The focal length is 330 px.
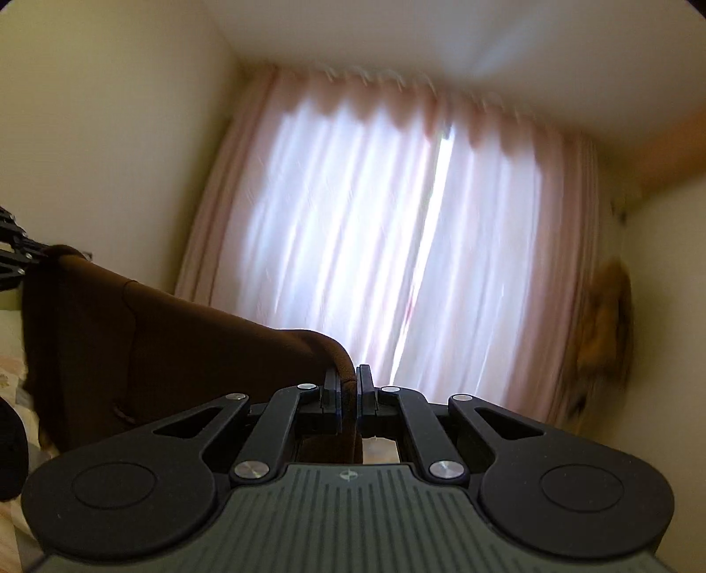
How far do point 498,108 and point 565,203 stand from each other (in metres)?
0.792

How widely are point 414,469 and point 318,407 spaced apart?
1.70 inches

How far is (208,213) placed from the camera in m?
1.937

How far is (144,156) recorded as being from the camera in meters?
1.414

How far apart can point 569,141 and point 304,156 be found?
1.855m

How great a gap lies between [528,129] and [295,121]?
5.217ft

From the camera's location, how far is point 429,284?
181.6cm

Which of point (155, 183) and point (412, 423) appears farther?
point (155, 183)

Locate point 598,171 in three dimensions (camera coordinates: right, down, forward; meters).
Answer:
(1.744, -0.921, 1.730)

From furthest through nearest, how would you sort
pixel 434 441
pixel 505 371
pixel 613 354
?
pixel 505 371 > pixel 613 354 > pixel 434 441

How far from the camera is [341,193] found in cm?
190.6

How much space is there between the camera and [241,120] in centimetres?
195.9

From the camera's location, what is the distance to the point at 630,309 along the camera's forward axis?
4.491ft

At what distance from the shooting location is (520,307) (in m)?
1.757

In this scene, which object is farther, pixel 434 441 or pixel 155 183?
pixel 155 183

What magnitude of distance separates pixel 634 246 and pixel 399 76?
196.3 cm

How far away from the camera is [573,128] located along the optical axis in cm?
169.4

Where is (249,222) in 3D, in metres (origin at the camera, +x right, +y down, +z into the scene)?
(-0.640, -0.488, 1.949)

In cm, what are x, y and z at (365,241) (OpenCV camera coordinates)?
(7.0, -34.1, 187.4)

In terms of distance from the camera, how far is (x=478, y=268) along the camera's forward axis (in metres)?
1.796

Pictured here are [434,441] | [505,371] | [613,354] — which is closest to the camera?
[434,441]

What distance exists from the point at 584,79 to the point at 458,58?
2.598 feet

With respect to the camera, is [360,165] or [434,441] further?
[360,165]
